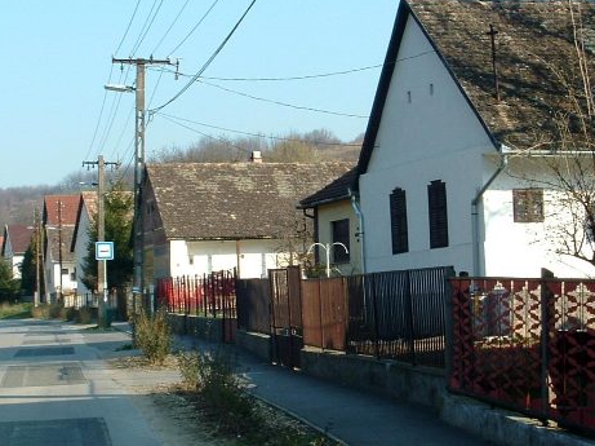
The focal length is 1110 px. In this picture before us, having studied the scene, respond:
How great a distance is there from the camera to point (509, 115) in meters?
21.9

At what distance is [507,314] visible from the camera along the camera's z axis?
11.4 metres

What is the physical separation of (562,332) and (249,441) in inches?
159

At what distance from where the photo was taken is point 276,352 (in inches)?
905

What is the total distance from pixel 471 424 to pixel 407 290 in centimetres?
430

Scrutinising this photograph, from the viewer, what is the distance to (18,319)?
253 ft

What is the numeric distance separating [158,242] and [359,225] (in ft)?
79.6

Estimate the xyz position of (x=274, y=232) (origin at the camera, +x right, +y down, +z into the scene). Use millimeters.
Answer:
(-1075, 417, 51123)

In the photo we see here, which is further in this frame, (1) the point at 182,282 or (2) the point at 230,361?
(1) the point at 182,282

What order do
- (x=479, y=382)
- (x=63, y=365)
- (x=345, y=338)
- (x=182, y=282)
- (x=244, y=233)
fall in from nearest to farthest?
(x=479, y=382) → (x=345, y=338) → (x=63, y=365) → (x=182, y=282) → (x=244, y=233)

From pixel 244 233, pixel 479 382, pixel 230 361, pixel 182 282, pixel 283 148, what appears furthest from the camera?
pixel 283 148

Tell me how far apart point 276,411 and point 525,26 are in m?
13.0

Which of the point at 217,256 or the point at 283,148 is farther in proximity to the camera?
the point at 283,148

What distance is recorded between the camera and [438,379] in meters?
13.8

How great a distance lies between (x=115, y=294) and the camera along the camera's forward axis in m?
60.3

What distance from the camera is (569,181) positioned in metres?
16.4

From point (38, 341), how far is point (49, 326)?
19.3 meters

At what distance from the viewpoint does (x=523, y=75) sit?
2294 centimetres

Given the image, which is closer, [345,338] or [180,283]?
[345,338]

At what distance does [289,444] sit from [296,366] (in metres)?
11.5

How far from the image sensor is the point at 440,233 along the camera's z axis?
24787 mm

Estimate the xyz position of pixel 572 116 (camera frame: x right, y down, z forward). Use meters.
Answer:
(5.19, -2.00, 20.94)

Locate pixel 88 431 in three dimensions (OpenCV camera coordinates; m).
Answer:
(-2.76, 2.75, 14.62)
